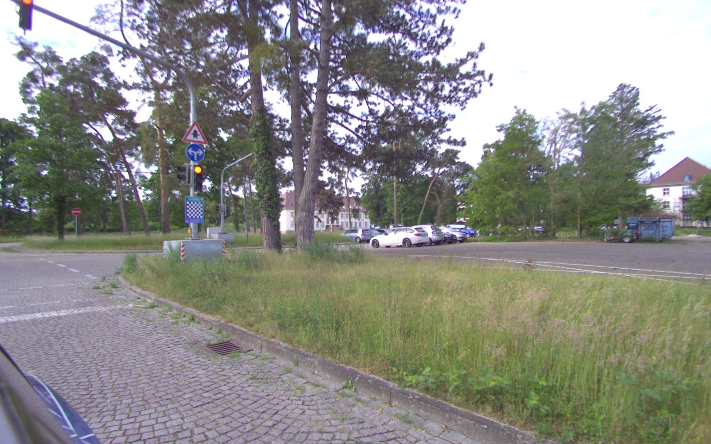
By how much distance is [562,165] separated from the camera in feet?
84.0

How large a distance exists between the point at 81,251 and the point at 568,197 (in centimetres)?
3671

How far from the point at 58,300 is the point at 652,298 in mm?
11137

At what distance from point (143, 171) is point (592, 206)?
34862 millimetres

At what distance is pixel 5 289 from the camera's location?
989 centimetres

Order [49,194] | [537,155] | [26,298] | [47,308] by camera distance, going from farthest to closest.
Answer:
[49,194] → [537,155] → [26,298] → [47,308]

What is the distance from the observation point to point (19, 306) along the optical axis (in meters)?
7.57

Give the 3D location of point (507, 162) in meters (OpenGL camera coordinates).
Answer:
(12.68, 4.52, -29.72)

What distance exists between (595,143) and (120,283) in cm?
2976

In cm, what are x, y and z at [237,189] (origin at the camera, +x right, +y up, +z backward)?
(-2367, 639, -7746)

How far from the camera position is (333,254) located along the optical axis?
39.6 feet

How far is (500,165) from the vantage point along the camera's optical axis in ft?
103

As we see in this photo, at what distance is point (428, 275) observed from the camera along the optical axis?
8708 mm

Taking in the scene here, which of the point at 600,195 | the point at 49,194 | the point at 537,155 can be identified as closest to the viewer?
the point at 600,195

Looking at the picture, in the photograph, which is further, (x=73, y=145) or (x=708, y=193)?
(x=708, y=193)

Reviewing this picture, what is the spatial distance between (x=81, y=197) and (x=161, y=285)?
107 ft

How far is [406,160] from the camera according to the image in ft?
59.1

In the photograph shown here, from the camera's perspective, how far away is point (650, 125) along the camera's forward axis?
72516 millimetres

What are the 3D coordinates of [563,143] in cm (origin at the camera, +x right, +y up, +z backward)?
(1499, 533, -2599)

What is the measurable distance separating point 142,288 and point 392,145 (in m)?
14.5

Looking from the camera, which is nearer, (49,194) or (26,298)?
(26,298)

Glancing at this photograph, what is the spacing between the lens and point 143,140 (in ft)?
122

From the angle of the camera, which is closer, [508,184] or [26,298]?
[26,298]
